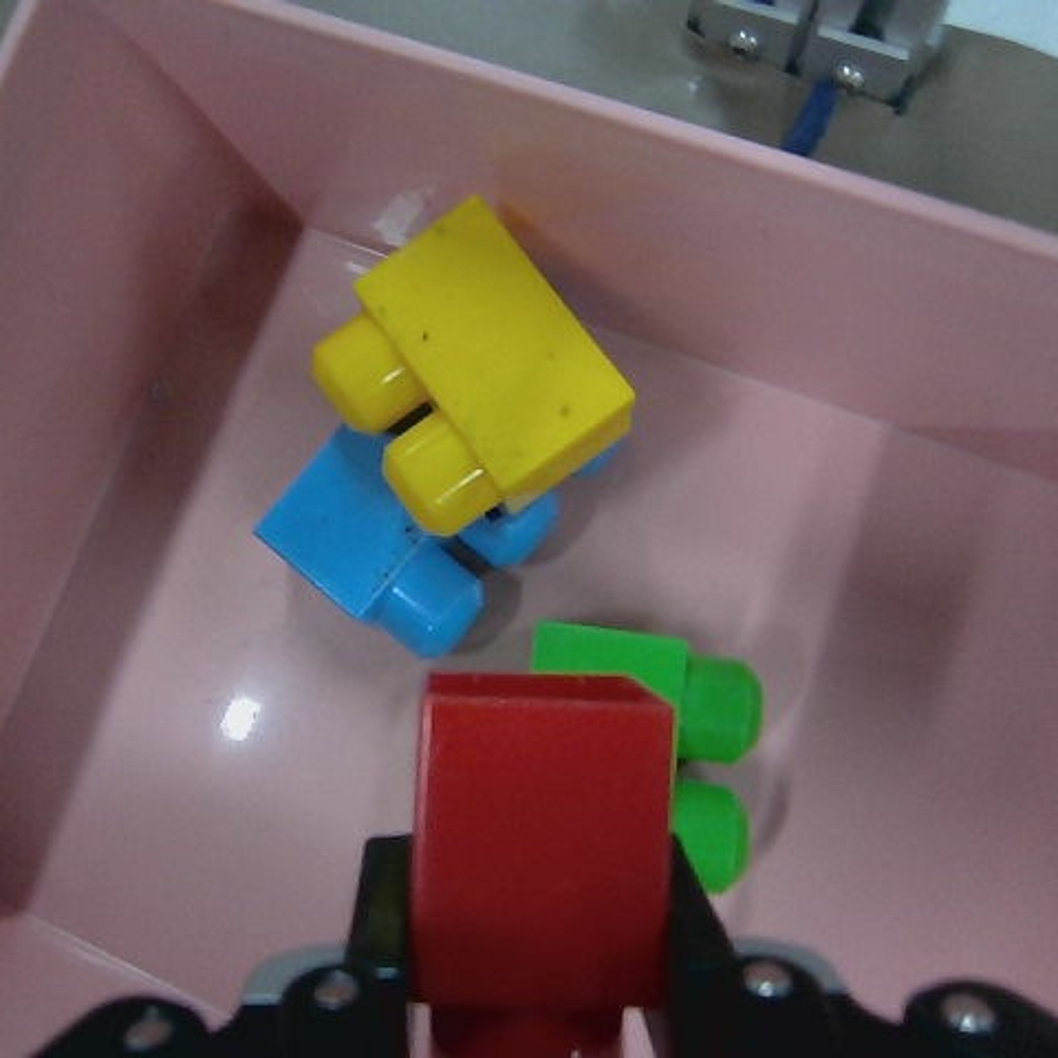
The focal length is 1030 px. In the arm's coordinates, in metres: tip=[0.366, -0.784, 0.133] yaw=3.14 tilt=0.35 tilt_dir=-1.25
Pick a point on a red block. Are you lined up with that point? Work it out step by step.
Red block: pixel (541, 849)
Spot straight below the gripper: (520, 898)
Offset right in the picture ≈ 0.004 m
Offset up in the picture ≈ 0.010 m
Picture right, in the arm's axes = (cos(yaw), sin(yaw)) = (cos(3.14), sin(3.14)) = (-1.000, 0.002)
Picture up, in the arm's axes = (-sin(yaw), cos(yaw)) = (-0.002, -1.000)
Move = offset right · picture right + offset up · picture up = 0.004 · (-1.000, 0.002) + 0.010 · (-0.002, -1.000) = (-0.004, -0.010) m
New position = tip + move = (0.366, -0.784) + (-0.004, -0.010) = (0.362, -0.794) m
Distance to move = √((-0.004)² + (-0.010)²) = 0.011 m
Lined up (within 0.02 m)? 0.011 < 0.02, so yes
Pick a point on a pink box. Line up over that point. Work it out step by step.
Pink box: pixel (71, 759)
Spot straight below the gripper: (520, 898)
Offset right in the picture ≈ -0.137 m
Offset up in the picture ≈ 0.023 m
Picture right, in the arm's axes = (cos(yaw), sin(yaw)) = (cos(3.14), sin(3.14)) = (-1.000, 0.002)
Picture up, in the arm's axes = (-sin(yaw), cos(yaw)) = (-0.002, -1.000)
Move = offset right · picture right + offset up · picture up = -0.137 · (-1.000, 0.002) + 0.023 · (-0.002, -1.000) = (0.137, -0.023) m
New position = tip + move = (0.366, -0.784) + (0.137, -0.023) = (0.503, -0.807) m
Distance to move = √(0.137² + (-0.023)²) = 0.139 m
Lined up to begin with (within 0.02 m)? 0.139 ≥ 0.02, so no
